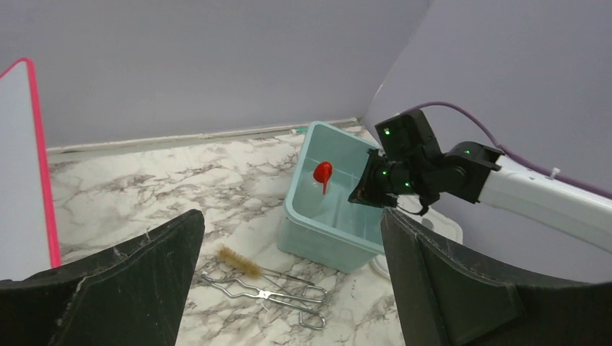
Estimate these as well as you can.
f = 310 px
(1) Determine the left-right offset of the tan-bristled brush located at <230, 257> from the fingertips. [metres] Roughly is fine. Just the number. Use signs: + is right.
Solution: -0.13
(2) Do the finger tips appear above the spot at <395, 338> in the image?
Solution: yes
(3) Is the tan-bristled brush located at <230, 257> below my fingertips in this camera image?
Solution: yes
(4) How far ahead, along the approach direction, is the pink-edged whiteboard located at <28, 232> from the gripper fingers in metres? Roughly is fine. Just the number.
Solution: 0.06
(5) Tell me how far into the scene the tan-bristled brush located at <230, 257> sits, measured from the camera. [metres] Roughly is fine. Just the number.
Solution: 0.55
